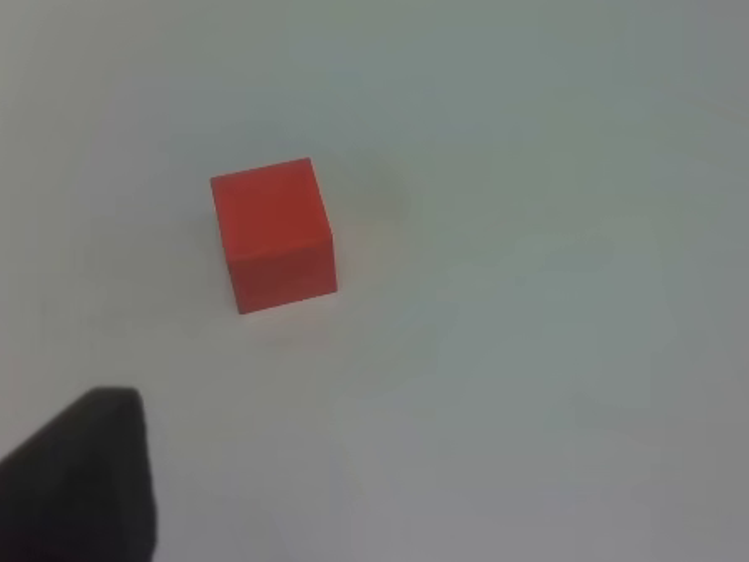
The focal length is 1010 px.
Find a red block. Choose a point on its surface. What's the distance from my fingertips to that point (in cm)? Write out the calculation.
Where the fingertips would meet: pixel (473, 420), depth ≈ 12.4 cm
Red block: pixel (271, 209), depth ≈ 38.6 cm
Ahead = object depth - fingertip depth = 38.6 - 12.4 = 26.2 cm
Right of the fingertips ≈ -7.0 cm
Down from the fingertips ≈ -1.6 cm
Total distance = √(ahead² + right² + down²) = √(26.2² + (-7.0)² + (-1.6)²) = 27.2 cm
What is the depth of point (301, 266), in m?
0.388
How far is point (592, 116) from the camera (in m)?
0.471
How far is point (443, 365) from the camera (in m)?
0.393
